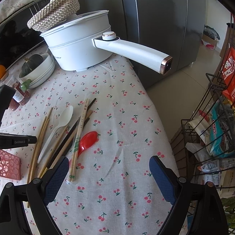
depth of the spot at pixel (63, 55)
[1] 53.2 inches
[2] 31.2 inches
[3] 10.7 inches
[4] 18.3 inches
3
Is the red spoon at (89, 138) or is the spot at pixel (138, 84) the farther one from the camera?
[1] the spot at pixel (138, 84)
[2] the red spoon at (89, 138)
1
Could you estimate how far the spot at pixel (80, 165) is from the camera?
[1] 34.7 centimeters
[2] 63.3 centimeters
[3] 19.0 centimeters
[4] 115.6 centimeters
3
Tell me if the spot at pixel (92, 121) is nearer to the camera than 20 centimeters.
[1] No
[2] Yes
1
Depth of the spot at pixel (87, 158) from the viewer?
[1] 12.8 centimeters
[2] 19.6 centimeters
2
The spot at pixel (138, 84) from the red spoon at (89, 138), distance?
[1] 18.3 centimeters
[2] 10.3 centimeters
1
